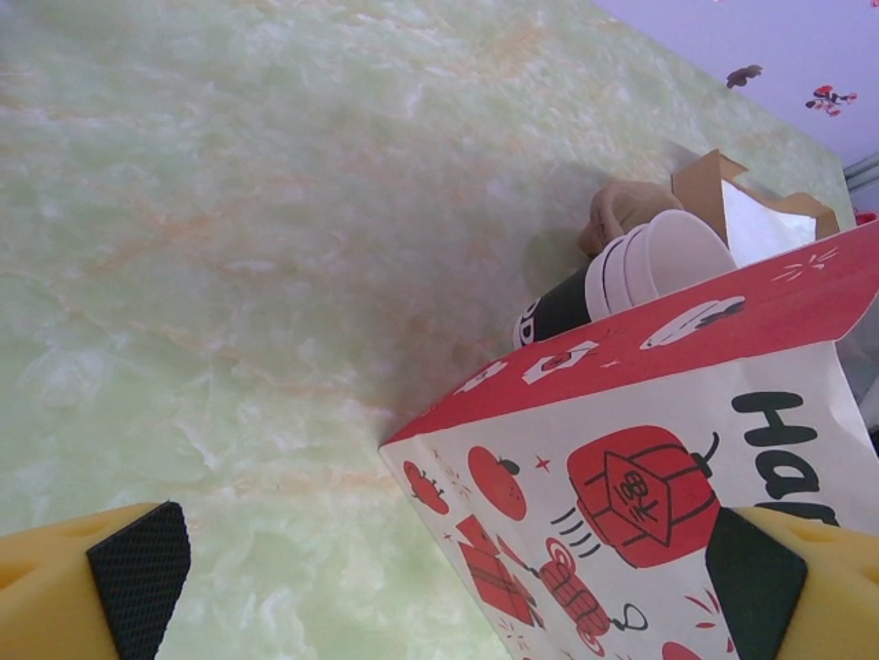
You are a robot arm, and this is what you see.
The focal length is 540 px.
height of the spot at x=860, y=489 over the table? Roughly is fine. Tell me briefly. Relative to the table, the height of the spot at x=860, y=489 is 26 cm.
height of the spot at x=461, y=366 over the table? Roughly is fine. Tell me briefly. The spot at x=461, y=366 is 0 cm above the table.
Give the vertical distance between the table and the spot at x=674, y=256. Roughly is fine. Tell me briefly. Relative to the table, the height of the spot at x=674, y=256 is 13 cm.
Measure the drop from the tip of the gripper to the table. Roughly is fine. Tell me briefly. The fingertips are 24 cm off the table.
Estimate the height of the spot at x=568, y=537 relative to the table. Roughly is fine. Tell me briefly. Relative to the table, the height of the spot at x=568, y=537 is 15 cm.
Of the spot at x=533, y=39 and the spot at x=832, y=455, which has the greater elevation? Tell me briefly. The one that's higher is the spot at x=832, y=455.
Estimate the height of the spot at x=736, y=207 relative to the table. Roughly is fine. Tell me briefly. Measured up from the table, the spot at x=736, y=207 is at 2 cm.
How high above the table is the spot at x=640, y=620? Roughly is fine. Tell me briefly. Measured up from the table, the spot at x=640, y=620 is at 17 cm.
